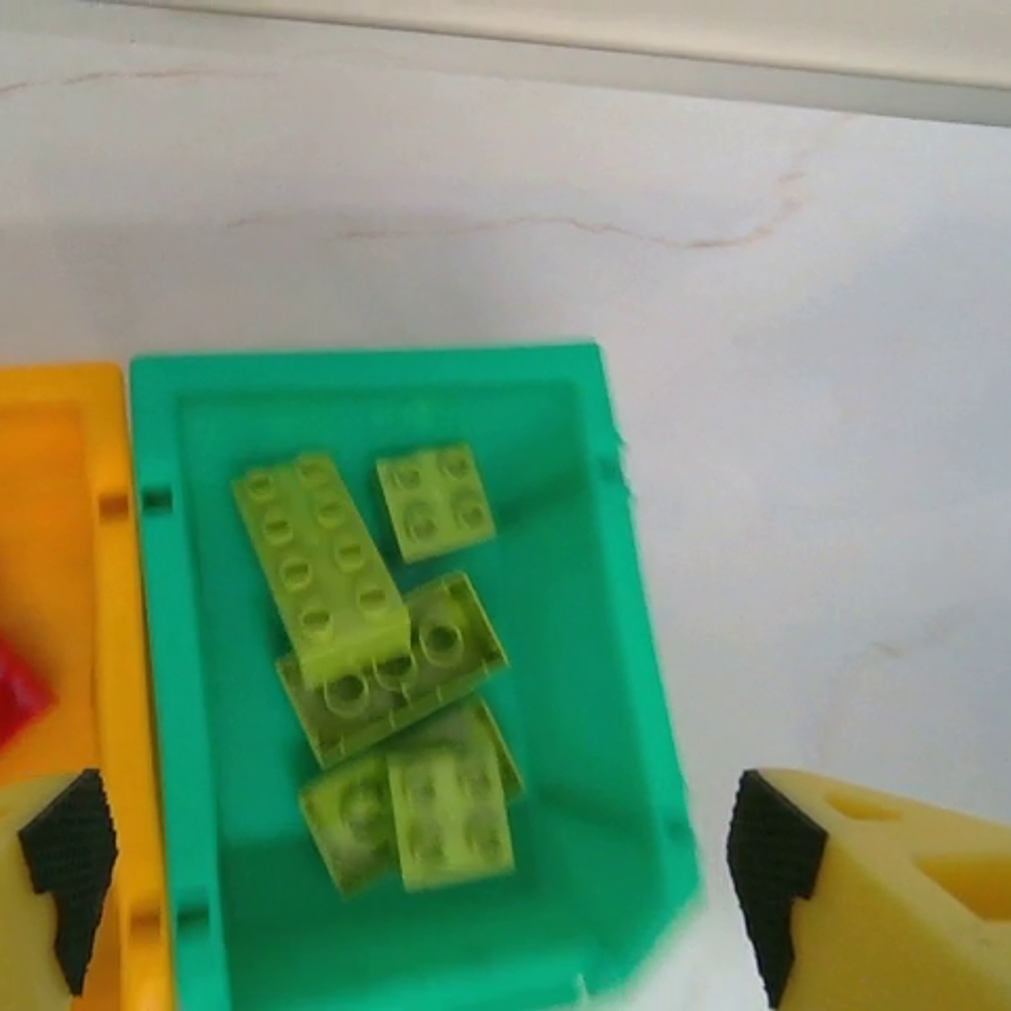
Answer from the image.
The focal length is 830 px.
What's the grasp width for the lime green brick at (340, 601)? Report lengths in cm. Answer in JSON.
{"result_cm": 3.2}
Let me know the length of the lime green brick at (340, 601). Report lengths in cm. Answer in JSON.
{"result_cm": 6.2}
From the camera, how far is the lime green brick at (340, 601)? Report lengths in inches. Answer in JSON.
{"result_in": 9.0}
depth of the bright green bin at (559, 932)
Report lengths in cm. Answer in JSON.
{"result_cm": 22.8}
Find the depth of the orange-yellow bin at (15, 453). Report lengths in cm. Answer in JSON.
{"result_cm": 21.0}
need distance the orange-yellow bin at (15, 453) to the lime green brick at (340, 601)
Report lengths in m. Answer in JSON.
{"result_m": 0.092}
